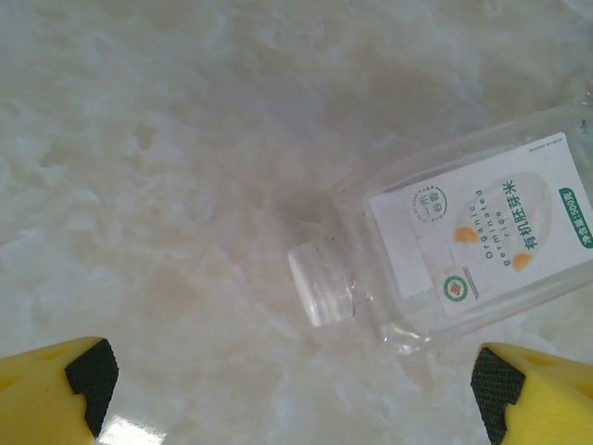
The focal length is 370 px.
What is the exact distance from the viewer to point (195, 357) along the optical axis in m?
0.194

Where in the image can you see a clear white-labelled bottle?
(468, 246)

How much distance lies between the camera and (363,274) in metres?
0.159

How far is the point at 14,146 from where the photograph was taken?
0.190 meters

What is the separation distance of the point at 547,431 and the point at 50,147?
230 mm

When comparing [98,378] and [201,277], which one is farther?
[201,277]

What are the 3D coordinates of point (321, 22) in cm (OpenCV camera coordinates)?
(1.9, -12.0, 21.4)

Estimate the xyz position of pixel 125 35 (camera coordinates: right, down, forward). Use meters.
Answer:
(-0.091, -0.105, 0.200)

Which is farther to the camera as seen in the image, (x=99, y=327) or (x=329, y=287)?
(x=99, y=327)

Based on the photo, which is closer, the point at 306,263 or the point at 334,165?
the point at 306,263

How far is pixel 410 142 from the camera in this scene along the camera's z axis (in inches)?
8.51

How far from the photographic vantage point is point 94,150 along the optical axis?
19.5cm

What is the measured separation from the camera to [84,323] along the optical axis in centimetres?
18.9

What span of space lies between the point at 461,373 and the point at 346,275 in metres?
0.110

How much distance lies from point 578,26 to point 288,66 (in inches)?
7.61

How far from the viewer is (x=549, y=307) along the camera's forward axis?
22.1cm

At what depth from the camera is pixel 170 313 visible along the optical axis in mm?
194

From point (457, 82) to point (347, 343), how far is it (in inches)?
6.70
